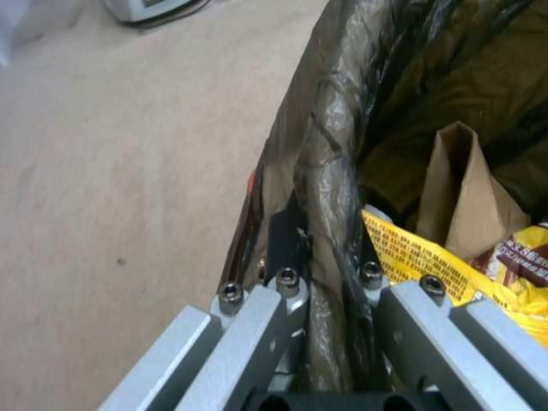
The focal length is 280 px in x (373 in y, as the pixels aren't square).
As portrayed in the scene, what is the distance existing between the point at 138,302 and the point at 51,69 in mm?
1157

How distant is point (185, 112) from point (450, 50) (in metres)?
0.837

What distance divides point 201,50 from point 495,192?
108.3 centimetres

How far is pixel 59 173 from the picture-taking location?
86.7cm

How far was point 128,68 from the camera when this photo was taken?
113.2 centimetres

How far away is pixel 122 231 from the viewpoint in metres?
0.703

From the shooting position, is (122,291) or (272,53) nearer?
(122,291)

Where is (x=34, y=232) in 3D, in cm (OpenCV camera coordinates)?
(-65.6, 4.7, 75.5)

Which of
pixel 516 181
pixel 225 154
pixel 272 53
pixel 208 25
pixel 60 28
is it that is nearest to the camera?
pixel 516 181

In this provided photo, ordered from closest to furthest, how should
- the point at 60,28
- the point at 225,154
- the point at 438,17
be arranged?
the point at 438,17
the point at 225,154
the point at 60,28

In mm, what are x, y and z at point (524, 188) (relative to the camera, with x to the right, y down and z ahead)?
(214, -14, 243)

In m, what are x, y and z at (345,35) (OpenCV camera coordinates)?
(0.032, -0.060, 0.130)

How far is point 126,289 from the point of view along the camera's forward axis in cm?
61.7

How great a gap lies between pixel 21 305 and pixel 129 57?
2.752 feet

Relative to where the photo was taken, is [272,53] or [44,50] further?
[44,50]

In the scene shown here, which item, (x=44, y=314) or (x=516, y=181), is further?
(x=44, y=314)

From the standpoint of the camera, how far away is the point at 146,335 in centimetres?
55.5

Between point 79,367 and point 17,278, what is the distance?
30.2cm

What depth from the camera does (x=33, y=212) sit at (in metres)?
0.798

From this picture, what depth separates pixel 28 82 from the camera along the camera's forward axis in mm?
1227

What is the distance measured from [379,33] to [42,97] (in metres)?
1.446

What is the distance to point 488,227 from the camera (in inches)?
9.23

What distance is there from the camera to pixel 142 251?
2.171 ft
